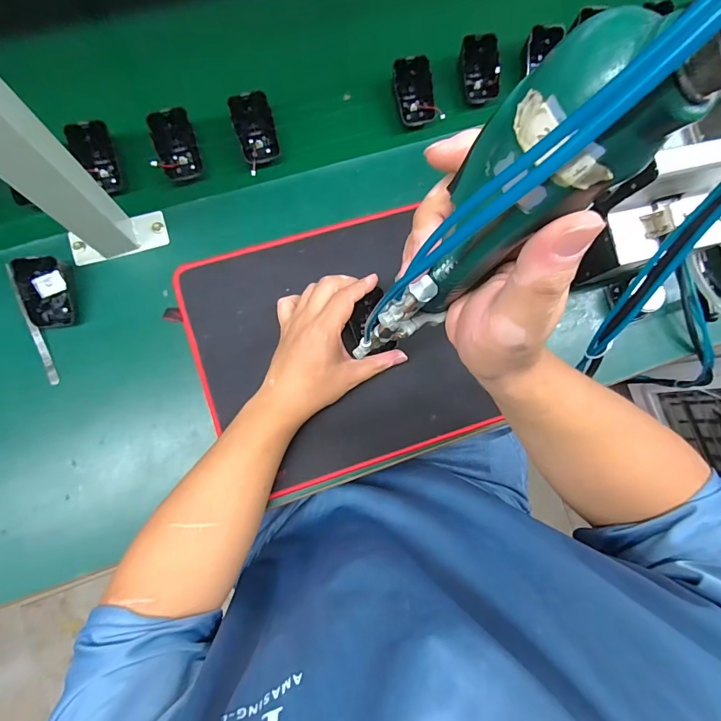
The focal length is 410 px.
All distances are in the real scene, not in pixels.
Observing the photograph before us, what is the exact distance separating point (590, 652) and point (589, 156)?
0.802 feet

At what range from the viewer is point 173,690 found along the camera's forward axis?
270 mm

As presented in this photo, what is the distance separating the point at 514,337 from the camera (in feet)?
0.637

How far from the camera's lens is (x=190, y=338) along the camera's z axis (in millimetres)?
429

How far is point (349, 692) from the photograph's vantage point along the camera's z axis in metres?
0.216

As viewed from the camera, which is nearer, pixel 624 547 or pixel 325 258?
pixel 624 547

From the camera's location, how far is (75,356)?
415mm

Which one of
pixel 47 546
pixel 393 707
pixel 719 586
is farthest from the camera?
pixel 47 546

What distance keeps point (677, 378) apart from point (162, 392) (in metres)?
0.671

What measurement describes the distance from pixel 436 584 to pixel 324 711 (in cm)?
10.0

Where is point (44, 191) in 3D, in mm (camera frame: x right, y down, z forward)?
(-241, -128, 306)

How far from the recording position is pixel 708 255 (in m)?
0.487

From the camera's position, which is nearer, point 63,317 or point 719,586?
point 719,586

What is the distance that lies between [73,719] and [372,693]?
0.208 m

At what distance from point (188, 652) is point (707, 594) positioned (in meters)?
0.352

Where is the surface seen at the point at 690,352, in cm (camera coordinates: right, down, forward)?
(38.7, -0.8, 48.6)

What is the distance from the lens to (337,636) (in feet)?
0.843

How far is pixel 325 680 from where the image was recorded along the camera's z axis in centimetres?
22.9

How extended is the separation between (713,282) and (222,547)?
61.6 centimetres

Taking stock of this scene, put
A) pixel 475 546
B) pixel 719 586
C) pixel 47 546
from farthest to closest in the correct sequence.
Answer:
pixel 47 546 → pixel 475 546 → pixel 719 586

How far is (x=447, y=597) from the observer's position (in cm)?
25.7

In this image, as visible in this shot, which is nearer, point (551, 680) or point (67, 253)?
point (551, 680)

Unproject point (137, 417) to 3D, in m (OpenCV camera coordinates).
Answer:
(-0.232, 0.060, 0.412)
